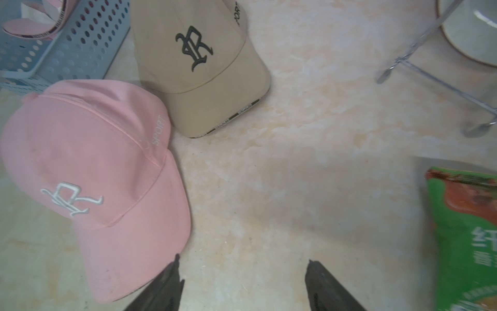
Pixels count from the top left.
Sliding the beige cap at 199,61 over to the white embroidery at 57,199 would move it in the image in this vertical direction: down.
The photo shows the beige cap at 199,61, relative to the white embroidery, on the right.
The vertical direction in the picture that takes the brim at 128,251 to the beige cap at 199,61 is up.
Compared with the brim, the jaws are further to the right in the image.
